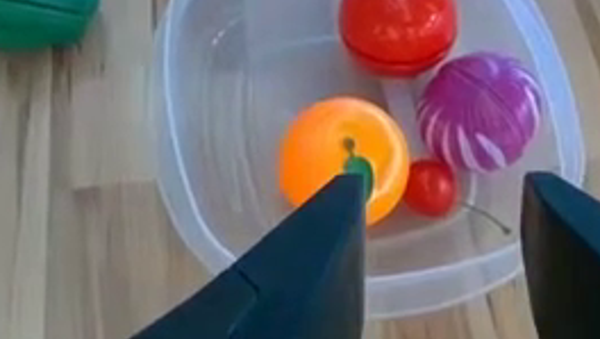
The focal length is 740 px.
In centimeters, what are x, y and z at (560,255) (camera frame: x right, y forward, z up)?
(3.1, 8.7, -1.0)

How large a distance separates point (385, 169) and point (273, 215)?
0.216 feet

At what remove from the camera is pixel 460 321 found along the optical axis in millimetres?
312

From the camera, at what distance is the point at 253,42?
0.358m

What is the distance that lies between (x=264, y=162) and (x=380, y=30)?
0.259 feet

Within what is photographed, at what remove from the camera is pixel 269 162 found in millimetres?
338

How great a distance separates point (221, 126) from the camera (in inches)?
13.50

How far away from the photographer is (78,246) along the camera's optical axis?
1.028 ft

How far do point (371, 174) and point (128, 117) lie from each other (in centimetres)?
12.0

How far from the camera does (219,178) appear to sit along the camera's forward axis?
33.4cm

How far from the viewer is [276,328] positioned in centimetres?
6.5

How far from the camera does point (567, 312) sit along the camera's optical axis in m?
0.086

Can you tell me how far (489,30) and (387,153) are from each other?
98mm

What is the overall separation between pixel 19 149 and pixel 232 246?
0.099 meters

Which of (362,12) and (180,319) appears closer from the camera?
(180,319)

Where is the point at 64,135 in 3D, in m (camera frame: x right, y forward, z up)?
(-0.100, 0.332, 0.016)

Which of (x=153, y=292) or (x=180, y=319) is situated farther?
(x=153, y=292)

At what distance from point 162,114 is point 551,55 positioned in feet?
0.574

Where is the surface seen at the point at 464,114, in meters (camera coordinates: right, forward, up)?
(0.067, 0.296, 0.022)

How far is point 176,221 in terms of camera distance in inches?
12.67

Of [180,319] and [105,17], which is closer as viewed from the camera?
[180,319]
